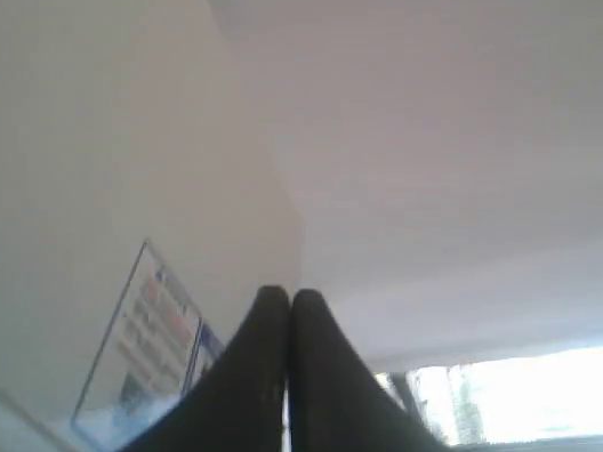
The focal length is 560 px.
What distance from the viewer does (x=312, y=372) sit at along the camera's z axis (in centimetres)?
8.6

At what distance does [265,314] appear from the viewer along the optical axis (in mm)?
103

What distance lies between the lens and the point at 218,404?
0.249 feet

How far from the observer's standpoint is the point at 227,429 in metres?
0.070

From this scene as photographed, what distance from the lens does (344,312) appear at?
67.0cm

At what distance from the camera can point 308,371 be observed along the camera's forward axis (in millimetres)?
87

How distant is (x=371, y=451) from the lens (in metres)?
0.067

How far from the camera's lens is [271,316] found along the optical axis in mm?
102

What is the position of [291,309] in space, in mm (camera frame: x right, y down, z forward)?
(-2, 16, 107)

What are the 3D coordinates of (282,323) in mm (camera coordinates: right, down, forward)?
(-3, 17, 101)

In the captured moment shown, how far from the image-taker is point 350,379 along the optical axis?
0.084m

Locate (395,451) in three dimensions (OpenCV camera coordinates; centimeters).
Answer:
(1.1, 2.6, 6.7)
